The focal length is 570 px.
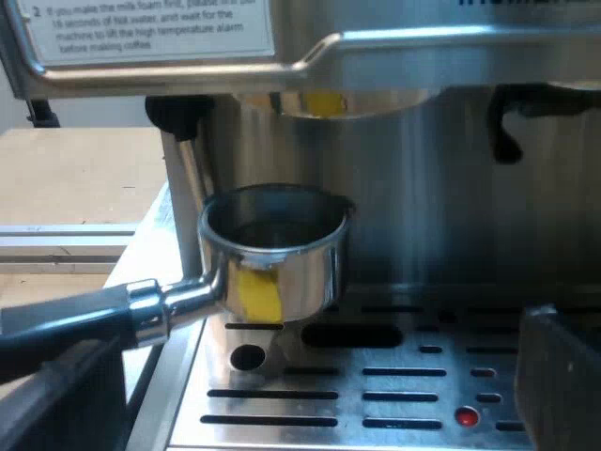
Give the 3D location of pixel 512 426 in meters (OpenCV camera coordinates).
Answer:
(0.094, 0.088, 0.267)

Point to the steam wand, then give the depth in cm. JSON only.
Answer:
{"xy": [193, 173], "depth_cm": 30.7}

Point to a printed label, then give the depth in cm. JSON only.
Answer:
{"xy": [141, 28], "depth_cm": 16.3}

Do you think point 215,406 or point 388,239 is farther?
point 388,239

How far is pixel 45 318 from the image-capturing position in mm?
208

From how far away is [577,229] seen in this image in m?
0.320

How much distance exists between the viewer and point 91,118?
0.919m

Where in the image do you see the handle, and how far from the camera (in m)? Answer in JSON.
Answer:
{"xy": [66, 324], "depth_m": 0.207}

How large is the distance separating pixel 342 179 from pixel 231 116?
0.068 metres

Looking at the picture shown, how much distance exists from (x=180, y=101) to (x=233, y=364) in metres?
0.140

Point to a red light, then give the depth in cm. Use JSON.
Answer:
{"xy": [465, 415], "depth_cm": 27.3}

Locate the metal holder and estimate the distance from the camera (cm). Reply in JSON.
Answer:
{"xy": [274, 252], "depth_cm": 20.9}

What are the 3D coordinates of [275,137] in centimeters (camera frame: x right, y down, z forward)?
(-1.7, -5.1, 29.9)

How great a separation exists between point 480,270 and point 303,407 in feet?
0.441

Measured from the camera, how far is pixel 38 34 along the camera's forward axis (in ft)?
0.543

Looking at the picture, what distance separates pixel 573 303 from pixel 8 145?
641mm

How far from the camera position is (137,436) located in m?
0.279

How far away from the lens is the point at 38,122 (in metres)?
0.908

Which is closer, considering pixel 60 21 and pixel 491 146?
pixel 60 21

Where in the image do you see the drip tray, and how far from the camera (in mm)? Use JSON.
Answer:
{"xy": [394, 385], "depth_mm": 290}

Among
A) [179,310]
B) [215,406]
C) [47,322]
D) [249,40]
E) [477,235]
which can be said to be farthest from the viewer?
[477,235]

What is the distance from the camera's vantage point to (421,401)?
28.1 centimetres

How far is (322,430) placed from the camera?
271 millimetres
